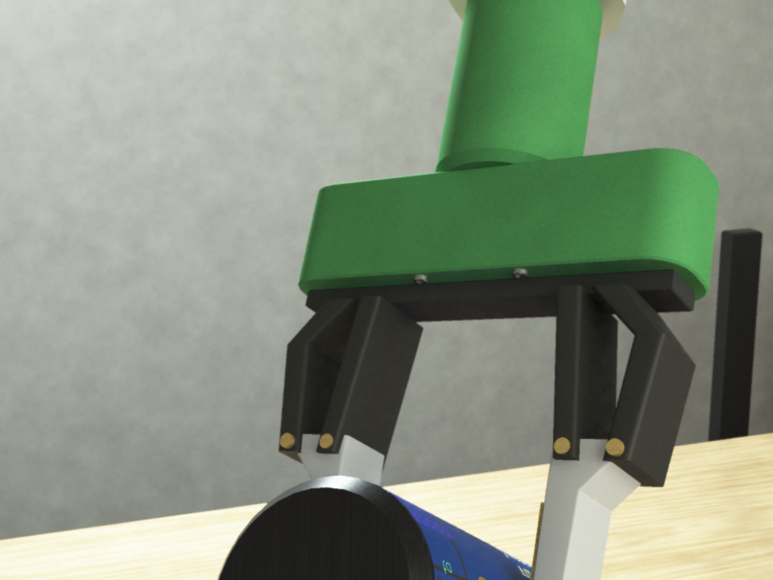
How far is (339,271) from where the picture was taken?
0.413 m

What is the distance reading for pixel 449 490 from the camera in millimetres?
1134

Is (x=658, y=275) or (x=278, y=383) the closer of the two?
(x=658, y=275)

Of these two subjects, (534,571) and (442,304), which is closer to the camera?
(534,571)

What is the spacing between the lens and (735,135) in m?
3.178

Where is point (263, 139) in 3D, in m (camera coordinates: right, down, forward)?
(-0.261, -0.320, 2.784)

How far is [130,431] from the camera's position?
9.296 ft

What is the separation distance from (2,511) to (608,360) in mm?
2597

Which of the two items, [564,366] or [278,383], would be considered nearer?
[564,366]

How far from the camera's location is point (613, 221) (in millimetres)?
366

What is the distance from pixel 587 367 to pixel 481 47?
0.112m

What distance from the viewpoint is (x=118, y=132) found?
2.678 meters

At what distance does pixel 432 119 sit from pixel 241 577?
2.616 metres

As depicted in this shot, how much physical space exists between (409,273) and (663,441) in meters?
0.093

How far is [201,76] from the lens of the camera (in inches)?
106.64

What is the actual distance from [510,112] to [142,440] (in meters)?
2.544

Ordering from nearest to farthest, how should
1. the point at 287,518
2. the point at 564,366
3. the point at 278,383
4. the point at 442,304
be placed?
the point at 287,518 → the point at 564,366 → the point at 442,304 → the point at 278,383

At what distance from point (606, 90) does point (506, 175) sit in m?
2.715

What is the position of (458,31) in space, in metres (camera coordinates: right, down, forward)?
(0.158, -0.569, 2.876)

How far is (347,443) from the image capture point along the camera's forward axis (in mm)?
393

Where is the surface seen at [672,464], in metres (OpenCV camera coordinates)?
(0.261, 0.159, 1.194)

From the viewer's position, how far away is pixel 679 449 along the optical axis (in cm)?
123.0

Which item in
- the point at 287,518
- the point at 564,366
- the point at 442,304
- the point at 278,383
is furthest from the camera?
the point at 278,383
